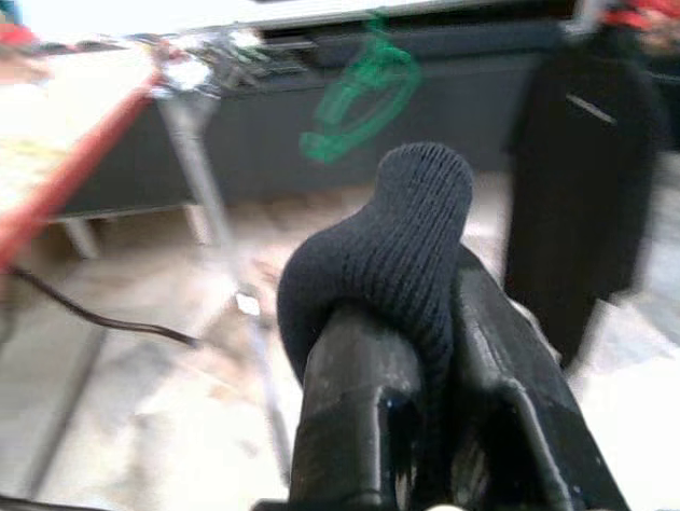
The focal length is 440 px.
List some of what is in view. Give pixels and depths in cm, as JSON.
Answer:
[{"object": "dark knit garment", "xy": [412, 229], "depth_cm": 6.9}]

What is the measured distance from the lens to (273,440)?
0.99 meters

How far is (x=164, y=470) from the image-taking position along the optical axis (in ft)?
3.12

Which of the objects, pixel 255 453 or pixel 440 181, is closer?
pixel 440 181

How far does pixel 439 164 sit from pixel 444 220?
1.3 centimetres

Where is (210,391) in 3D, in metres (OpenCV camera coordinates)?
(-0.330, 0.347, 1.109)

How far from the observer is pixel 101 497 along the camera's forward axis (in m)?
0.91

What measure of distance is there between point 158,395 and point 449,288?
1200 millimetres

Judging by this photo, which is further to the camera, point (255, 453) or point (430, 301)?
point (255, 453)

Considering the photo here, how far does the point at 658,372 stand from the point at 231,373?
3.520 ft

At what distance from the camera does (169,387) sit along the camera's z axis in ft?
3.70

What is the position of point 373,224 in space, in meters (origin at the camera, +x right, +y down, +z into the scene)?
(0.005, -0.005, 0.071)

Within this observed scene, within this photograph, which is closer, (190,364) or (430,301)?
(430,301)

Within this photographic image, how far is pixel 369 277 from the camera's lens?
6.4 cm

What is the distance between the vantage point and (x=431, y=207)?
7.3 cm

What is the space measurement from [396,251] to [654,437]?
116.3cm

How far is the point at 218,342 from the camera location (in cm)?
125.0

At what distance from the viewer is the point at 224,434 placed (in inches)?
39.67
